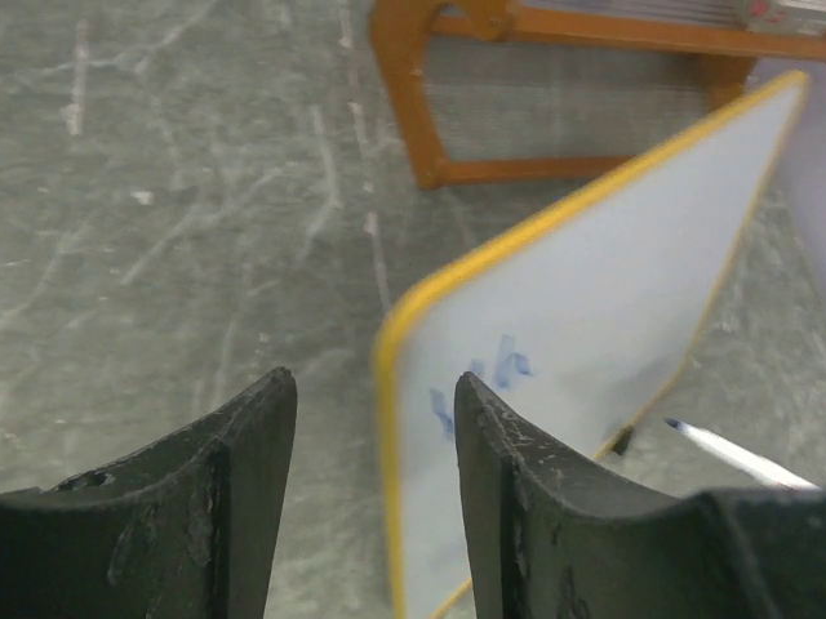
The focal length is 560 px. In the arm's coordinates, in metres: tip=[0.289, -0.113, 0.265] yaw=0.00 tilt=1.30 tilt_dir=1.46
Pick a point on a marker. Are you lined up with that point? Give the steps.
Marker: at (746, 458)
Going straight down, the gripper lands at: (237, 472)
Gap right in the picture ≈ 0.156 m
Gap up in the picture ≈ -0.010 m (as if seen from straight overhead; perspective puts the point's pixel above the landing spot)
Picture right, in the arm's axes = (cos(yaw), sin(yaw)) = (cos(0.00), sin(0.00)) = (1.000, 0.000)
Picture up, in the arm's axes = (-sin(yaw), cos(yaw)) = (0.000, 1.000)
Move = gap right * picture right + gap up * picture up = 0.156 * (1.000, 0.000) + (-0.010) * (0.000, 1.000) = (0.156, -0.010) m
New position = tip + move = (0.289, -0.113) + (0.156, -0.010) = (0.445, -0.123) m
Length of the move = sqrt(0.156^2 + (-0.010)^2) = 0.156 m
Lined up (within 0.02 m)? 0.156 >= 0.02, so no
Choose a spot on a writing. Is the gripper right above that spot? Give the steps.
Writing: at (510, 366)
Going straight down, the gripper lands at: (237, 472)
Gap right in the picture ≈ 0.088 m
Gap up in the picture ≈ 0.032 m
Picture right, in the arm's axes = (cos(yaw), sin(yaw)) = (cos(0.00), sin(0.00)) = (1.000, 0.000)
Picture up, in the arm's axes = (-sin(yaw), cos(yaw)) = (0.000, 1.000)
Move = gap right * picture right + gap up * picture up = 0.088 * (1.000, 0.000) + 0.032 * (0.000, 1.000) = (0.088, 0.032) m
New position = tip + move = (0.289, -0.113) + (0.088, 0.032) = (0.377, -0.081) m
Length of the move = sqrt(0.088^2 + 0.032^2) = 0.094 m
Lined up (within 0.02 m)? 0.094 >= 0.02, so no
